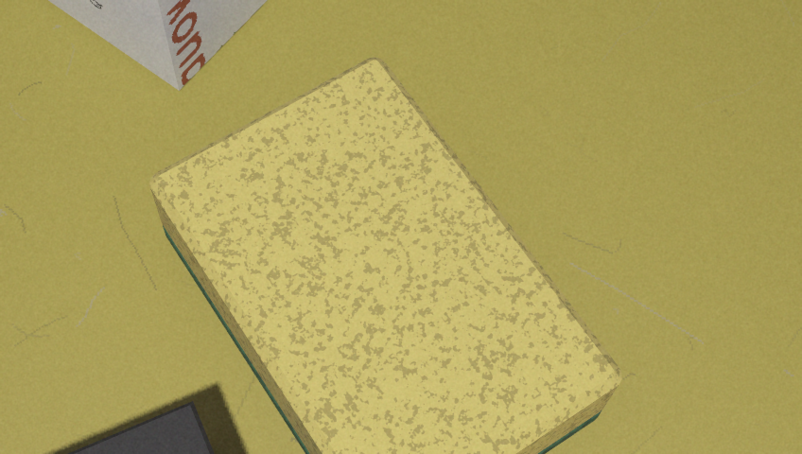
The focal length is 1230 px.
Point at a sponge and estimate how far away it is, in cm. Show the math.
Location: (379, 281)
Edges: (255, 374), (502, 215)
Span in pixels = sqrt((502 - 255)**2 + (374 - 215)**2) = 294 px
Physical span ~ 6.3 cm
Depth = focal length * physical span / span in pixels = 1230 * 6.3 / 294 = 26.4 cm
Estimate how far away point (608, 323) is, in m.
0.283
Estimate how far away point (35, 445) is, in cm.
26.6
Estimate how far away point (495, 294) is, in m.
0.255
